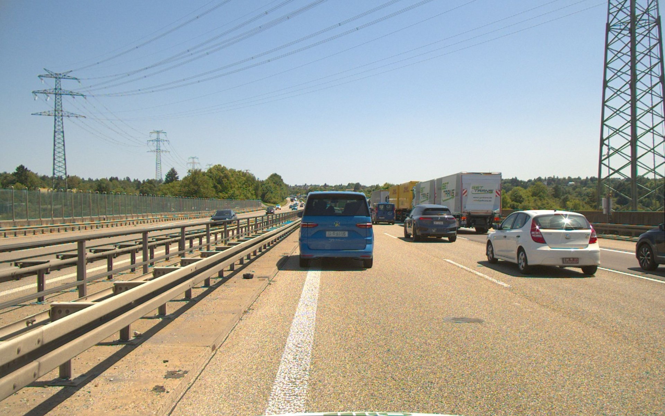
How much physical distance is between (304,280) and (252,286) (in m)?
1.64

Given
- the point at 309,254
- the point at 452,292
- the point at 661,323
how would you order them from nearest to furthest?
1. the point at 661,323
2. the point at 452,292
3. the point at 309,254

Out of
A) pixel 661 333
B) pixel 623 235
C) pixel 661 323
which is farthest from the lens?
pixel 623 235

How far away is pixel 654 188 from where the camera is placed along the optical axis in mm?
72398

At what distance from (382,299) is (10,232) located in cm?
3851

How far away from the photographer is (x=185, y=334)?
6.28 metres

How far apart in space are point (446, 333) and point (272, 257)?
31.3 ft

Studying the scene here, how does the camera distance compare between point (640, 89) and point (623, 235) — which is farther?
point (640, 89)

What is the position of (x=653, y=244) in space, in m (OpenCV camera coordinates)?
(8.02, 0.98, 14.20)

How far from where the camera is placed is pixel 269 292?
9932mm

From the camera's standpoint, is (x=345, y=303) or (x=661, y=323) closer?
(x=661, y=323)

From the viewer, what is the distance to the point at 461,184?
3451cm

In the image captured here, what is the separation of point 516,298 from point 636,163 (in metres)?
71.8

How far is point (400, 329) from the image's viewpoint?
704 cm

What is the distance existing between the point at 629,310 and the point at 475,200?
26.3 m

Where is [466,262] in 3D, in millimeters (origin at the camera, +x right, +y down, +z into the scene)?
(3634, 1568, 15774)

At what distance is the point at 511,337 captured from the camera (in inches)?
265

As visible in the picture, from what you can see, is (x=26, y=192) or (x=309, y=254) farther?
(x=26, y=192)

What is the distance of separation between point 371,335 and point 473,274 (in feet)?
22.8

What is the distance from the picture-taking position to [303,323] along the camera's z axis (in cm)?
733

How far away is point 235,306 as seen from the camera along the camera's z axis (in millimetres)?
8084

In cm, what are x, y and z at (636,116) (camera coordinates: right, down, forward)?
(3844, -1082, 7211)

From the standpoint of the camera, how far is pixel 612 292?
1034 cm
